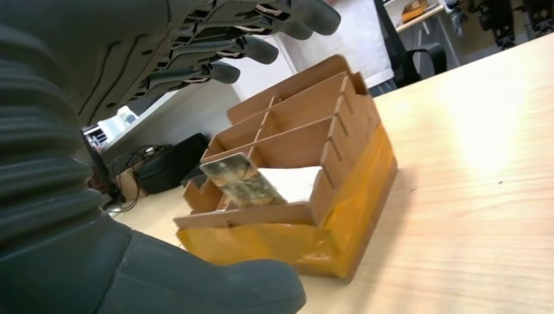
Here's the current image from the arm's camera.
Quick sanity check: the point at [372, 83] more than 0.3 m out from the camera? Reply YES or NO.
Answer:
YES
